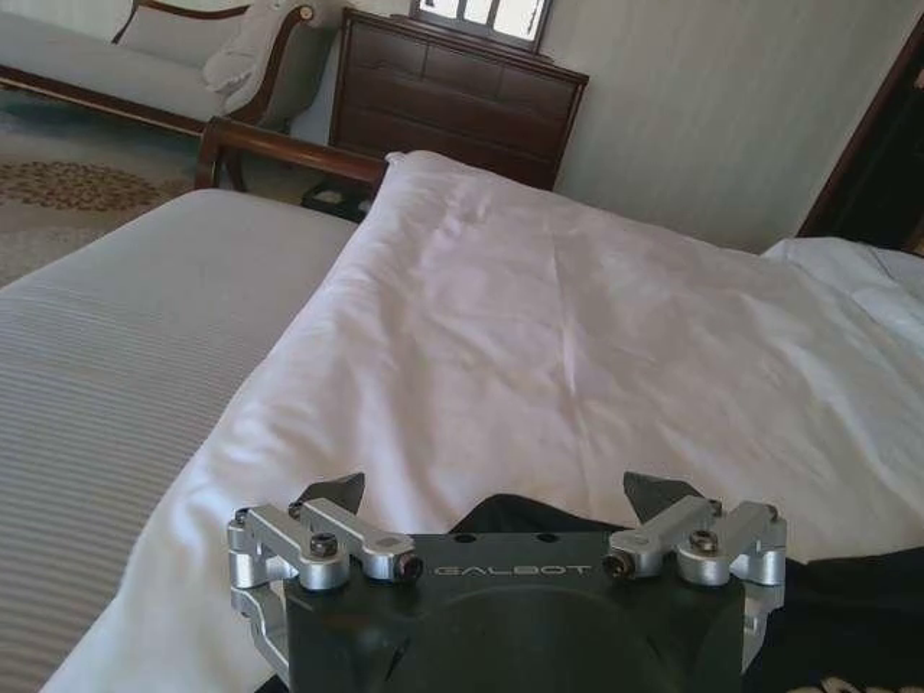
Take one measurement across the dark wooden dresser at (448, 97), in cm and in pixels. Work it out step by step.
Actual size ≈ 113.9 cm
Opposite edges: (338, 76), (572, 121)
Apparent size = √((572 - 338)² + (121 - 76)²) = 238 px
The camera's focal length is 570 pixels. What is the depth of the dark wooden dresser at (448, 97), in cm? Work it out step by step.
Depth = focal length × actual size / apparent size = 570 × 113.9 / 238 = 272.8 cm
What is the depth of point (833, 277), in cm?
138.3
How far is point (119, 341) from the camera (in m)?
0.787
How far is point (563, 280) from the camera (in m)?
0.895
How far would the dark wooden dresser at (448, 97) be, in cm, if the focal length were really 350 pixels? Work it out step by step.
Depth = focal length × actual size / apparent size = 350 × 113.9 / 238 = 167.5 cm
